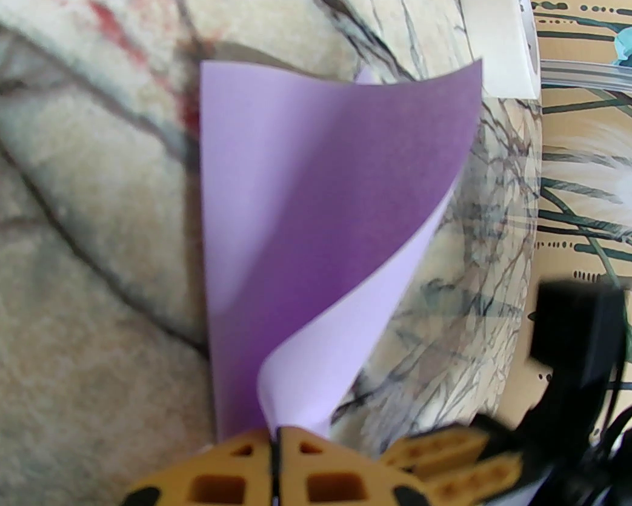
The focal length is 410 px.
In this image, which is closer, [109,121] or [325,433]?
[109,121]

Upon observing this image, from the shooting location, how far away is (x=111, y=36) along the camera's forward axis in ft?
0.186

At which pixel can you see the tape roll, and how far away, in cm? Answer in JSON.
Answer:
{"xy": [497, 22], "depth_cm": 19.0}

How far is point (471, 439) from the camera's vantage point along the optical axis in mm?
156

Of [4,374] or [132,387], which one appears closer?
[4,374]

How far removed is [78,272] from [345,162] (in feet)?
0.217

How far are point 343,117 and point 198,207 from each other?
0.146ft

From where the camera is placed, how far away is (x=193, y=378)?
85 millimetres

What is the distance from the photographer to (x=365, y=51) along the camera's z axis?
12.0 centimetres

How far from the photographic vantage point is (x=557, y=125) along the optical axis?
23.53 inches

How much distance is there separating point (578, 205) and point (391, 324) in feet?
2.016

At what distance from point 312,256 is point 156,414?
5.1 cm

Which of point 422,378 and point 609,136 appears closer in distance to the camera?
point 422,378

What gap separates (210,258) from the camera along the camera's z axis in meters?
0.083

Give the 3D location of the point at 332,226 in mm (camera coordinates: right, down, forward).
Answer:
(4, -6, 97)

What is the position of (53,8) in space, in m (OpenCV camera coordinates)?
(-0.043, -0.041, 0.046)

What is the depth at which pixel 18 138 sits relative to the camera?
48 millimetres

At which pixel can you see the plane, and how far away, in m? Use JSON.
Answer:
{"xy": [300, 235], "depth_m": 0.096}

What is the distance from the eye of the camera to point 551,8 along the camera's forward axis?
397 millimetres
